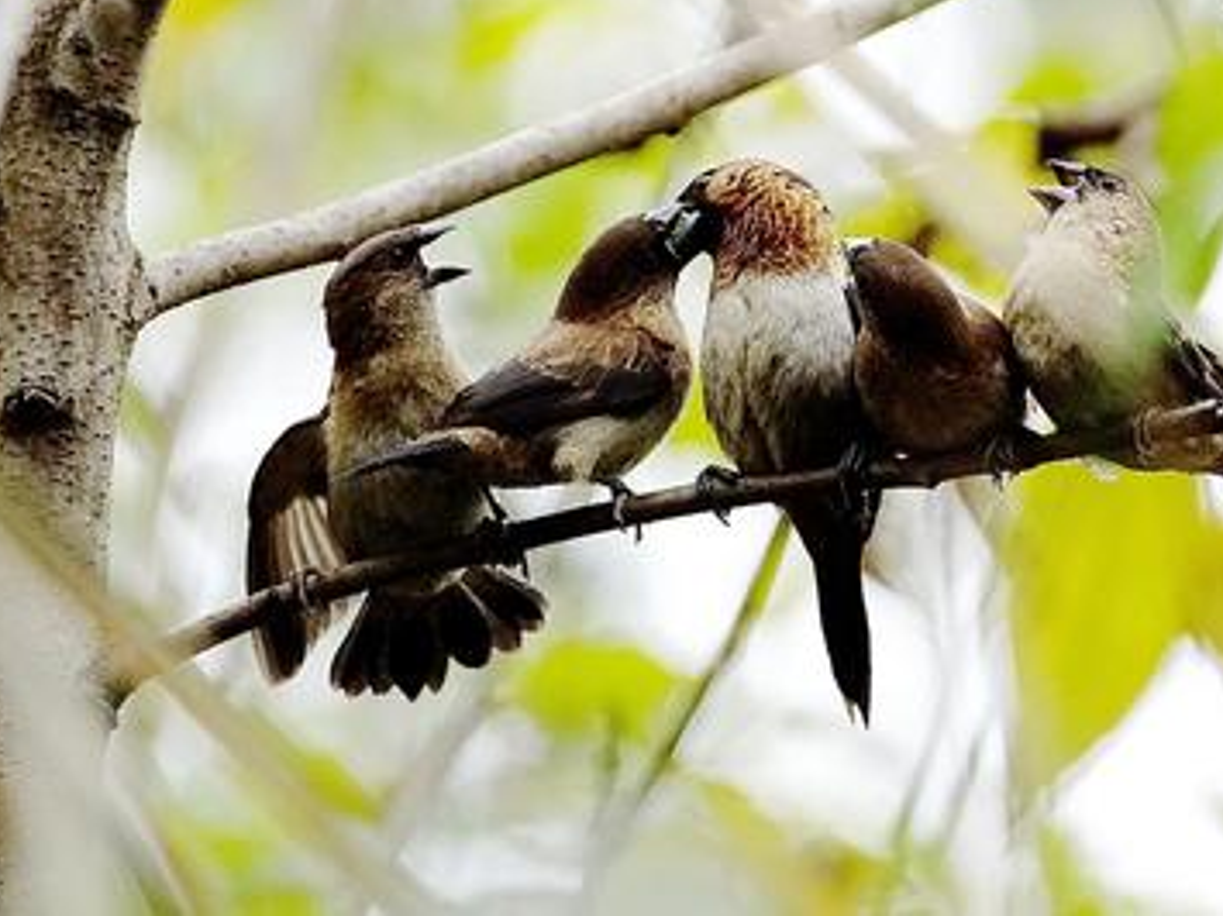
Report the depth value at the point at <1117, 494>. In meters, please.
0.585 m
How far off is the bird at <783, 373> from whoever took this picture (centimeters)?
69.5 cm
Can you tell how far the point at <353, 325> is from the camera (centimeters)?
75.6 cm
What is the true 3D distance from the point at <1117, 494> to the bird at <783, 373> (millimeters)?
123 mm
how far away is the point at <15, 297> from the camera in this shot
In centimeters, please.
52.9 cm
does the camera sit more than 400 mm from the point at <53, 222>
yes
